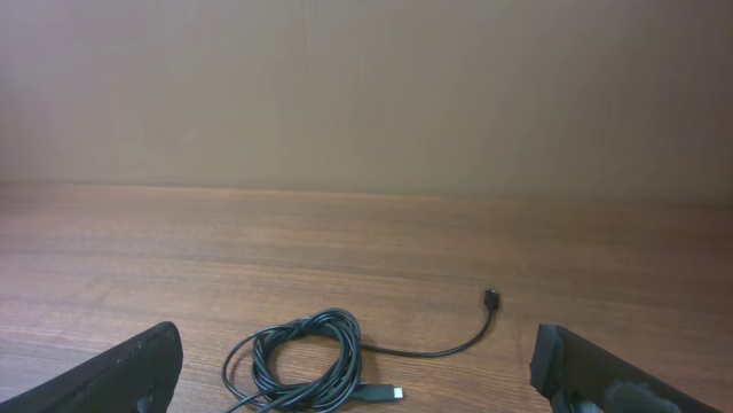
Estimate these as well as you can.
Which way must you shift to be aligned with the coil at 300,361: left or right?
=> left
How far apart are the jaw tips and the plug at 493,299 (mm)? No need to be exact. Number only.
=> 318
How far must I push the gripper forward so the fingertips line up with the coil at 300,361 (mm)? No need to be exact. Number only.
=> 164
